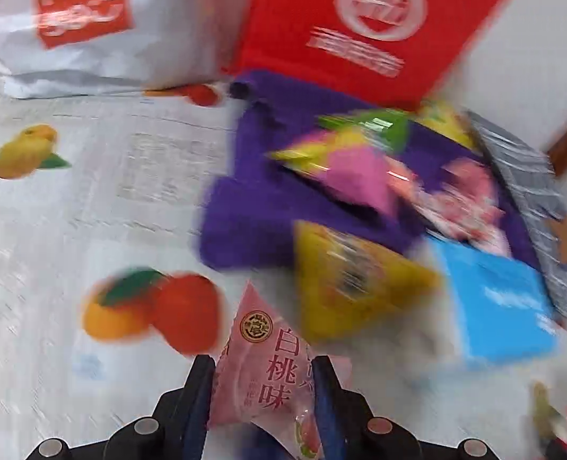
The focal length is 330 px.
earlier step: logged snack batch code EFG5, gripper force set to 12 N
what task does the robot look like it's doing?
picking up or placing wrapped snacks
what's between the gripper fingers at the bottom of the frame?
a pink wrapped snack packet
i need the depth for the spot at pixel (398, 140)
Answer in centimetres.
29.3
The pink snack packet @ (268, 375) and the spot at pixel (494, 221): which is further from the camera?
spot at pixel (494, 221)
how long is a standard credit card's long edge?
A standard credit card is about 85.6 mm long.
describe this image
A blurry wrist-camera view of a black gripper at a pale fruit-print tabletop, with colorful wrapped snacks, a purple tray-like item, a blue and white box and red packaging around it.
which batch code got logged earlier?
EFG5
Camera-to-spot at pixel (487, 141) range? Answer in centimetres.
39.5
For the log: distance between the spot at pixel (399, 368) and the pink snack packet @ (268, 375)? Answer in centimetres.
12.9
